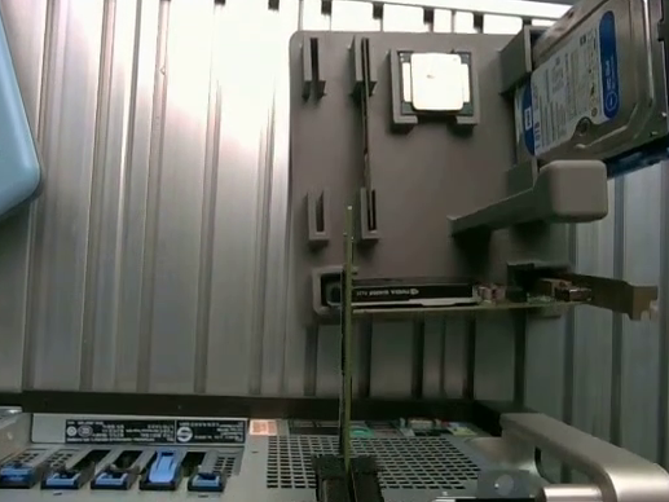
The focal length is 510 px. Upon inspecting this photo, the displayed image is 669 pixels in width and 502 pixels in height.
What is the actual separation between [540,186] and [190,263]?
23.5cm

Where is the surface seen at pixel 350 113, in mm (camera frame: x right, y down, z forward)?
(11, -101, 380)

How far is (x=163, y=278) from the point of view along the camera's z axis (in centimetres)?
36.0

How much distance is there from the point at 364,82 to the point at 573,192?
6.90 inches

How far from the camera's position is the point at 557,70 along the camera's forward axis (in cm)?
33.3

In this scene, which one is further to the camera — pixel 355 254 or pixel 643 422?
pixel 643 422

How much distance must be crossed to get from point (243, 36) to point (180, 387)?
0.26 m

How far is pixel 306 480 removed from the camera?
0.23 metres

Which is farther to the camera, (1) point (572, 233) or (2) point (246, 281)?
(1) point (572, 233)

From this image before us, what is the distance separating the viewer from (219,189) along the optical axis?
1.218 ft

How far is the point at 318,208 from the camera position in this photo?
36.0 cm

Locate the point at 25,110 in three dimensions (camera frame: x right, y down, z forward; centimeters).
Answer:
(-20.0, -9.1, 32.6)

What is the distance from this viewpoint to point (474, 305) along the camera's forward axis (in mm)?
303

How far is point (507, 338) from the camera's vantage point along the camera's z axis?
15.35 inches

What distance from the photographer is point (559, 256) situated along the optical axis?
0.39 metres

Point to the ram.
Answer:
(347, 337)

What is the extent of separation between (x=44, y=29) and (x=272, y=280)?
244mm

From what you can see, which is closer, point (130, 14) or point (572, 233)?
point (130, 14)
